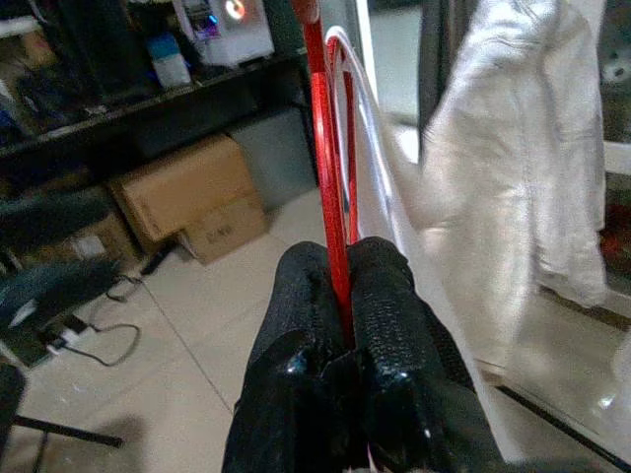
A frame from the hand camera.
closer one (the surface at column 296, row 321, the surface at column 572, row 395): The surface at column 296, row 321
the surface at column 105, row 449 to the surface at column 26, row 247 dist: 105.6 centimeters
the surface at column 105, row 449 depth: 102.3 centimeters
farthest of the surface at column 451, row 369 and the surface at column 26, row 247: The surface at column 26, row 247
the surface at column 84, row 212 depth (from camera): 22.6 centimeters
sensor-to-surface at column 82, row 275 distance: 19.0 centimeters
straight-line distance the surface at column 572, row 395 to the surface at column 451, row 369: 96.0 centimeters
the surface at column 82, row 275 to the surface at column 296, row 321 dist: 16.7 centimeters
